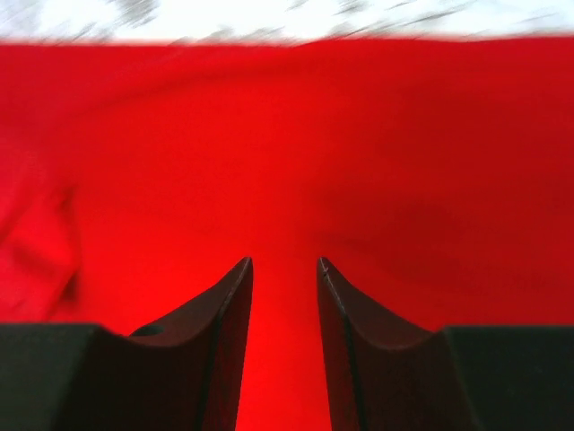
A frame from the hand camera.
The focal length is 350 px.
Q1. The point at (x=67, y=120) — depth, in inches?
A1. 11.9 inches

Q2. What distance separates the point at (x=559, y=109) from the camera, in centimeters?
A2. 14.2 centimeters

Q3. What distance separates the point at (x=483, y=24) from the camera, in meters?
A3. 0.153 meters

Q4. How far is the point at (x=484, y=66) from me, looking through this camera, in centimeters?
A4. 15.1 centimeters

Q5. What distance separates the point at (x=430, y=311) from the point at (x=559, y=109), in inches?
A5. 4.3 inches

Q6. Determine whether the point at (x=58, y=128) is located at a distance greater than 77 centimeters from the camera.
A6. no

